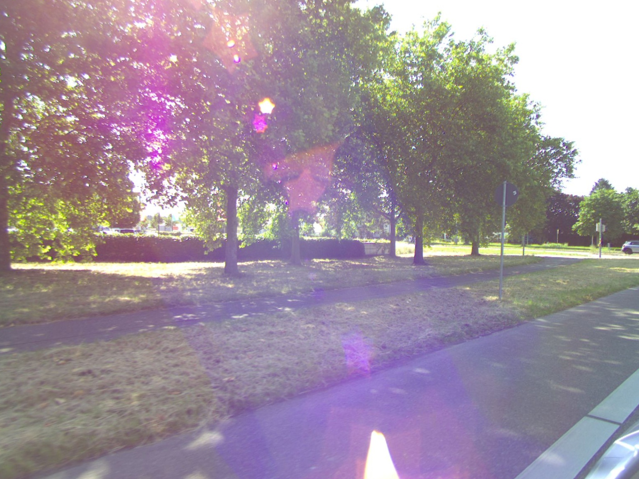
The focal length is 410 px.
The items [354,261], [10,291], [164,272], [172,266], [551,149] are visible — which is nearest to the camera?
[10,291]

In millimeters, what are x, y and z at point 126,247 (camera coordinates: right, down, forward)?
(-12883, 497, 26816)

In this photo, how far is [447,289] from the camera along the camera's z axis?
40.6 feet

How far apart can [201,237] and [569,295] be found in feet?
64.1

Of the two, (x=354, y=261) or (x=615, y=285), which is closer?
(x=615, y=285)

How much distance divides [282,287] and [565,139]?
3310 centimetres

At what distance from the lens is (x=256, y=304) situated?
32.0ft

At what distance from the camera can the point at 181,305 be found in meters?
9.45

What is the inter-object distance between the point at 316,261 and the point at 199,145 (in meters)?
19.8

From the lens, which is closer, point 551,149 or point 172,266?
point 172,266

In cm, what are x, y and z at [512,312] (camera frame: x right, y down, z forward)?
(385, 142, 847)

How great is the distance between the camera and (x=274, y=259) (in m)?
30.1

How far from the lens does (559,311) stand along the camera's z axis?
9254mm

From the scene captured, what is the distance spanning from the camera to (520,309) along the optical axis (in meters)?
8.86

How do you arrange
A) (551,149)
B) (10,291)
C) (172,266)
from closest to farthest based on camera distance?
(10,291) < (172,266) < (551,149)

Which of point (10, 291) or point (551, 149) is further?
point (551, 149)

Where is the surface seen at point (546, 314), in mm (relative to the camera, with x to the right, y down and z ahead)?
(4707, 1504, 8847)

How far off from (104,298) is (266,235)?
74.5ft

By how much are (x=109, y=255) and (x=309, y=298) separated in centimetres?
2028

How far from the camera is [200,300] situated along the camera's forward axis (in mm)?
9833

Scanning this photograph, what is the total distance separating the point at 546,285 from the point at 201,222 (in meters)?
18.6

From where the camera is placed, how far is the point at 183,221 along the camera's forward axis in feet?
78.6

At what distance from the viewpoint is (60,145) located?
1381cm
